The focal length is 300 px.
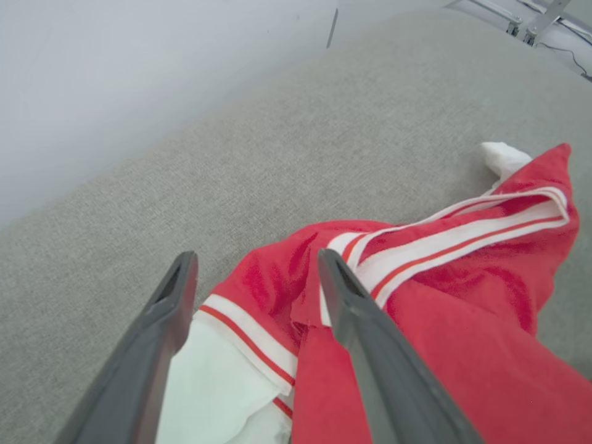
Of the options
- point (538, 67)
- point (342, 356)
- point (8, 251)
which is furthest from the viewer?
point (538, 67)

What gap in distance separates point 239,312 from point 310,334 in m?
0.04

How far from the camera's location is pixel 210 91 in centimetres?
43.8

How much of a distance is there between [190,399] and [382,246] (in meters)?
0.13

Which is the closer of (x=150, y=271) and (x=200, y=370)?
(x=200, y=370)

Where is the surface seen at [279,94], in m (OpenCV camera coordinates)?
(-0.018, -0.136, 0.317)

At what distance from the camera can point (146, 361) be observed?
0.214 feet

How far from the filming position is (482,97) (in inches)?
13.84

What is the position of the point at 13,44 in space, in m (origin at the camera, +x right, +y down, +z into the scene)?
(-0.237, -0.150, 0.213)

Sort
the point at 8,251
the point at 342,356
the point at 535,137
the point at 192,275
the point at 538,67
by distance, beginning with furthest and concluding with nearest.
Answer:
the point at 538,67
the point at 535,137
the point at 8,251
the point at 342,356
the point at 192,275

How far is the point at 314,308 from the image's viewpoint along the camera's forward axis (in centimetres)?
15.5

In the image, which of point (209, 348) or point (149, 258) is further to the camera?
point (149, 258)

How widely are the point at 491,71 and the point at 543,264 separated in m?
0.29

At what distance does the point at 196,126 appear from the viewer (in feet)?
0.92

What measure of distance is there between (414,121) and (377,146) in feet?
0.19

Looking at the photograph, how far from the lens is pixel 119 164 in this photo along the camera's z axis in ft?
0.81

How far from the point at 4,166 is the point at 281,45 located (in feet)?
1.43

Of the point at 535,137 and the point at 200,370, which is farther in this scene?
the point at 535,137

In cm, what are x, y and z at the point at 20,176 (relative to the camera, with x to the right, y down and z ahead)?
(-29.8, -4.9, 28.5)

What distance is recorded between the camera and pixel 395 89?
1.112ft

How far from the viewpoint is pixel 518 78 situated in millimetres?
390

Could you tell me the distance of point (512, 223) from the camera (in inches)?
7.64

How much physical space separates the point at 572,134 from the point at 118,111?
1.696ft
